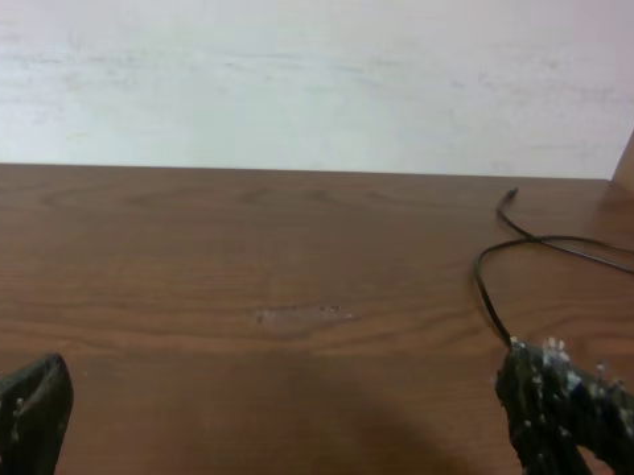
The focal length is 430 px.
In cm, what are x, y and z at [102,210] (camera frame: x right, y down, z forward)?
(-25.0, -3.2, 47.4)

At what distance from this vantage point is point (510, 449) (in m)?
0.280

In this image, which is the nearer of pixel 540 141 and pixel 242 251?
pixel 242 251

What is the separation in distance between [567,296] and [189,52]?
0.496 metres

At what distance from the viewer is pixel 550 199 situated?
2.022 feet

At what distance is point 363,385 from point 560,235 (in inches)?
13.67

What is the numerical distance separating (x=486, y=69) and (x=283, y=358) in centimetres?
47.9

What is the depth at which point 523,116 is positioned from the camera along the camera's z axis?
0.628 metres

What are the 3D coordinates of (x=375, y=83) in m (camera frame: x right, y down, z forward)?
(0.076, -0.203, 0.574)

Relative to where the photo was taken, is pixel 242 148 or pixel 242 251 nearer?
pixel 242 251

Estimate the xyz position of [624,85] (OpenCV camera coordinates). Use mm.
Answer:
(416, -208, 624)

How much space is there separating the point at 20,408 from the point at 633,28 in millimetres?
749

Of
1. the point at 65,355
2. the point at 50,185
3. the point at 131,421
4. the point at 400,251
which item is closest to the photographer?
the point at 131,421

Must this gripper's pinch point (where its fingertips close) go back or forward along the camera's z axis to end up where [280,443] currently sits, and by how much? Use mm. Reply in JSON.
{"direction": "forward", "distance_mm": 168}

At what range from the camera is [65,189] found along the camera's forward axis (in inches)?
20.03

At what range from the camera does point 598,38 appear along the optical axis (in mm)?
587

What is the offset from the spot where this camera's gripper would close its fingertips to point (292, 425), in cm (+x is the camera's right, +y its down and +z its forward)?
(-0.6, 8.6, 17.9)

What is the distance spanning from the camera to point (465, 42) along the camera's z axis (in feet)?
1.853

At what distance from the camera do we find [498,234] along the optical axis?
51.7 centimetres

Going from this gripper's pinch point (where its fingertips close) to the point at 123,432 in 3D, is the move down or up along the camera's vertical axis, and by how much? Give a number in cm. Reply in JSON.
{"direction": "down", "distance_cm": 8.6}

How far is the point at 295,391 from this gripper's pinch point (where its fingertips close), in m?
0.215

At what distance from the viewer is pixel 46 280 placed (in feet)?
1.186

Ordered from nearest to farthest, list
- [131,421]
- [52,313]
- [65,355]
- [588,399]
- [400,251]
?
[588,399] → [131,421] → [65,355] → [52,313] → [400,251]

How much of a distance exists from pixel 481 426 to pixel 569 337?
140 millimetres

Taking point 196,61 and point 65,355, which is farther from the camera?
point 196,61

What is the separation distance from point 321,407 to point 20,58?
0.543 meters

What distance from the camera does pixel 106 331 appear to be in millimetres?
319
